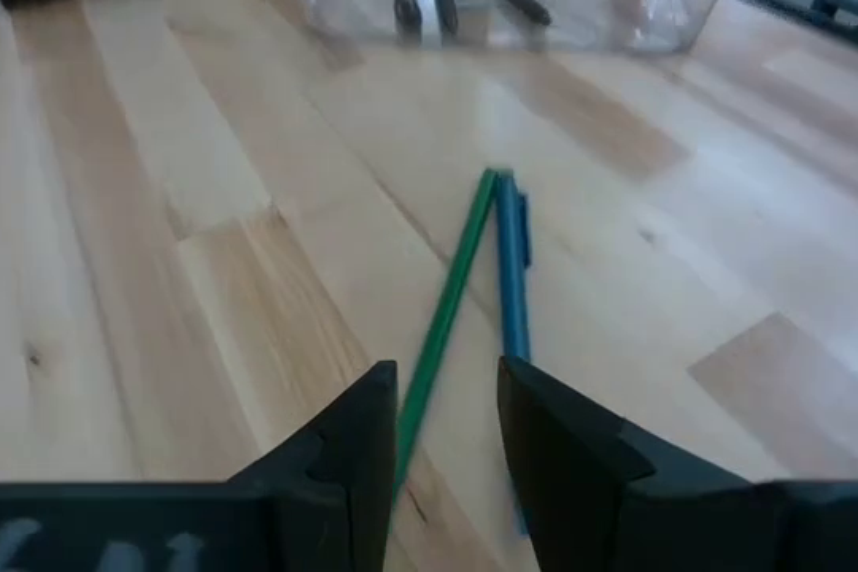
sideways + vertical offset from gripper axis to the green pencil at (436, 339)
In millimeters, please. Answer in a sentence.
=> The in-plane displacement from the gripper axis to the green pencil at (436, 339) amounts to 3 mm to the right and 21 mm down.
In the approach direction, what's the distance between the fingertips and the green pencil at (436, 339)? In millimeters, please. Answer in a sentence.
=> For the fingertips to be even with the green pencil at (436, 339), the arm must advance 66 mm.
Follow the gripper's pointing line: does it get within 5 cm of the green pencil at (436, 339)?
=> yep
